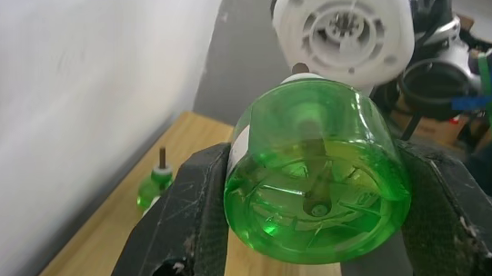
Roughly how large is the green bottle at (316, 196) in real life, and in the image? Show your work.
Physical span ~ 4.8 cm
Edge pixels: (307, 264), (334, 81)
Span in the image = sqrt((334 - 307)**2 + (264 - 81)**2) = 185 px
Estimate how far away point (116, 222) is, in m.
0.343
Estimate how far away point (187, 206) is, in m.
0.066
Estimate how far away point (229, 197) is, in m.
0.082
